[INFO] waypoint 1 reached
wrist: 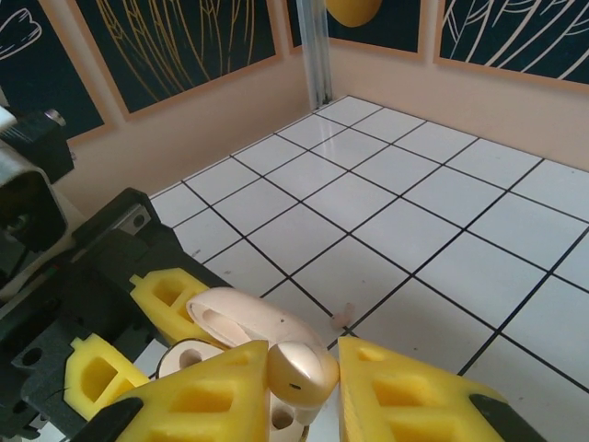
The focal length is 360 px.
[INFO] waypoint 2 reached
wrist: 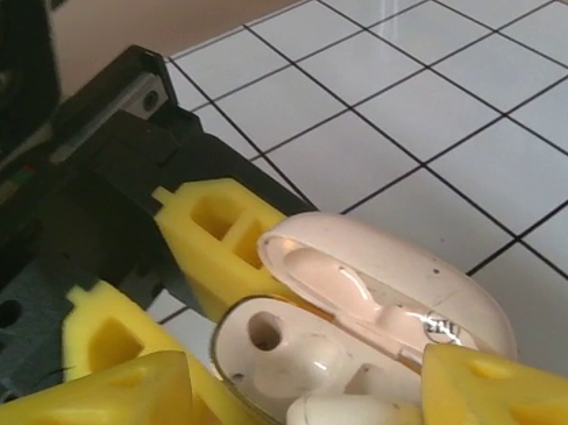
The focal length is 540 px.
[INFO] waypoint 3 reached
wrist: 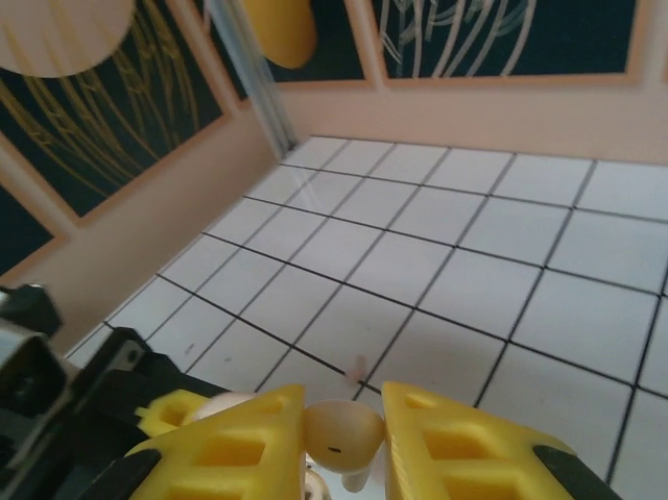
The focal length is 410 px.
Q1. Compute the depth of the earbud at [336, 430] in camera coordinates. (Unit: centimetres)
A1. 8.4

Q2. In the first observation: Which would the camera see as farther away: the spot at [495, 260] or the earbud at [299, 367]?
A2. spot at [495, 260]

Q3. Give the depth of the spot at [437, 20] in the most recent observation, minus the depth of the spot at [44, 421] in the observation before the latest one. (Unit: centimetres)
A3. 45.1

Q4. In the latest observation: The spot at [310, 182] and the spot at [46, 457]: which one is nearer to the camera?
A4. spot at [46, 457]

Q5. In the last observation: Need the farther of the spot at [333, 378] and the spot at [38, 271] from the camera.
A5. spot at [38, 271]

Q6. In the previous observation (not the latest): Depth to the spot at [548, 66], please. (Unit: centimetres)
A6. 52.1

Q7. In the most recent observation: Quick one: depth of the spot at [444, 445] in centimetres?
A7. 7.0

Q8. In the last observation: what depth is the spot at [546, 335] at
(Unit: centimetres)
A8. 37.7

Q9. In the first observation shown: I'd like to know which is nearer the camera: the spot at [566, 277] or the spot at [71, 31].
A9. spot at [566, 277]

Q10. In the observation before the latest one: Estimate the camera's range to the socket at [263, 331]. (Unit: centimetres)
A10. 10.8

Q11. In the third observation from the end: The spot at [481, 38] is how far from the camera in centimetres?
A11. 50.8

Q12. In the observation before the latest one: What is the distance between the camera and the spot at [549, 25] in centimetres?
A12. 56.6

